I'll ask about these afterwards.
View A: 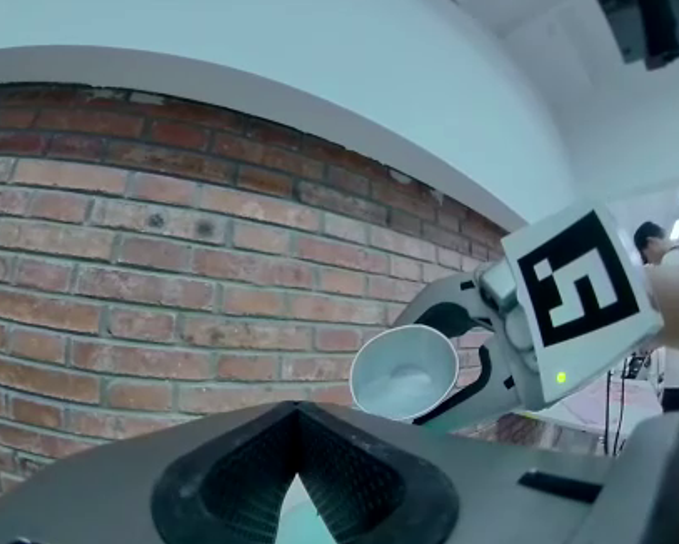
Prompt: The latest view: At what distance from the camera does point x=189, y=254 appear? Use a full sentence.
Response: Point x=189, y=254 has a depth from the camera of 355 mm.

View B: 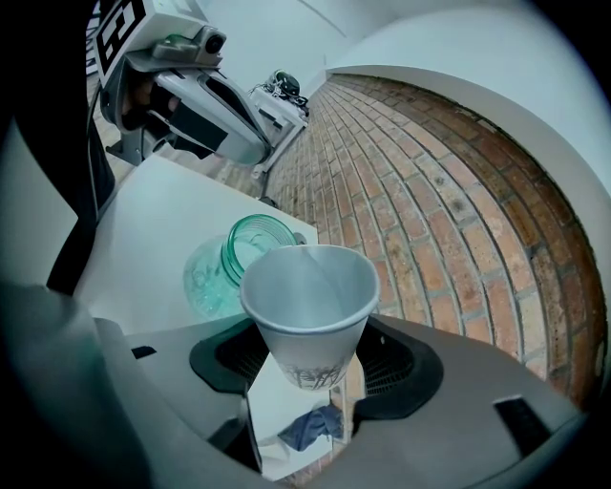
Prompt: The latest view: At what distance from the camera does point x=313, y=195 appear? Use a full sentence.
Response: Point x=313, y=195 lies at roughly 669 mm from the camera.

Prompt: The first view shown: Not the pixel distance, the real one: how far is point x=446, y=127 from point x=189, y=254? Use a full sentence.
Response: The distance of point x=446, y=127 from point x=189, y=254 is about 622 mm.

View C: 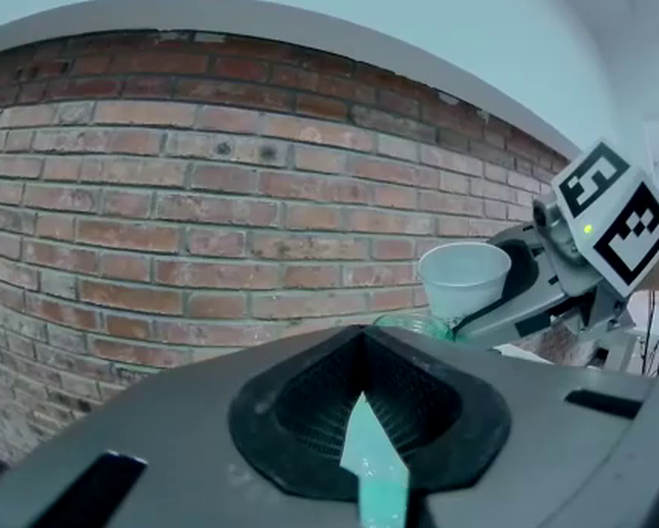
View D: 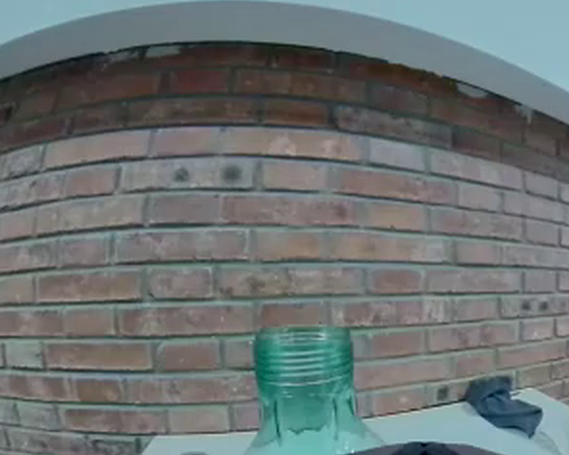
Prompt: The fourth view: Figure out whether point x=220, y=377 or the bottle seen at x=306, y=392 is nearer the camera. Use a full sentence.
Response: For the bottle seen at x=306, y=392 versus point x=220, y=377, closer to the camera is the bottle seen at x=306, y=392.

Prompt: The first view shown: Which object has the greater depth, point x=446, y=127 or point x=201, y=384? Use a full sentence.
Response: Between point x=446, y=127 and point x=201, y=384, the greater distance from the camera belongs to point x=446, y=127.

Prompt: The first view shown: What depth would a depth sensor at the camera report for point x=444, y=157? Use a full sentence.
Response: Seen from the camera, point x=444, y=157 lies at a depth of 521 mm.

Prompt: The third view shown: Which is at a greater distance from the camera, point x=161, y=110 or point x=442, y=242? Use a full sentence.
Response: Checking point x=161, y=110 against point x=442, y=242, the farther from the camera turns out to be point x=442, y=242.

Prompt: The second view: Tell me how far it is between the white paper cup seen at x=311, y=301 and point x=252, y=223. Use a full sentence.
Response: From the white paper cup seen at x=311, y=301 to point x=252, y=223 it is 76 mm.

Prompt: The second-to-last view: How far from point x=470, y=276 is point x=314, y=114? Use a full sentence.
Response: A straight line from point x=314, y=114 to point x=470, y=276 would be 400 mm long.

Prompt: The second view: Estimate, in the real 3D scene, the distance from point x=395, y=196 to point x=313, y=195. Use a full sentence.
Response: Going straight from point x=395, y=196 to point x=313, y=195 covers 398 mm.

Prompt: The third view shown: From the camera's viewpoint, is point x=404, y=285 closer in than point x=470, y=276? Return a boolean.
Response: False

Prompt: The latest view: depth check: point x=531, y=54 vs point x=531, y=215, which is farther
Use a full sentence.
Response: Of the two, point x=531, y=54 and point x=531, y=215, the farther is point x=531, y=215.

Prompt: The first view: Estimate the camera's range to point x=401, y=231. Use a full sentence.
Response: Relative to the camera, point x=401, y=231 sits at a depth of 611 mm.

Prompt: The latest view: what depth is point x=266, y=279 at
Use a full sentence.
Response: The z-distance from the camera to point x=266, y=279 is 480 mm.

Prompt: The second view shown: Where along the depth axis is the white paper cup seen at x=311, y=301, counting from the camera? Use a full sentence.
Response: The range from the camera to the white paper cup seen at x=311, y=301 is 100 mm.

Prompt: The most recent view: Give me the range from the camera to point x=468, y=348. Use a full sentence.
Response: The camera depth at point x=468, y=348 is 438 mm.

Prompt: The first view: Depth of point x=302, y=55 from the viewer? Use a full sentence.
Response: Point x=302, y=55 is at a depth of 359 mm.

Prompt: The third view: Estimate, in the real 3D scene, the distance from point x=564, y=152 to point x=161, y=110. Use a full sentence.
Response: distance from point x=564, y=152 to point x=161, y=110 is roughly 1253 mm

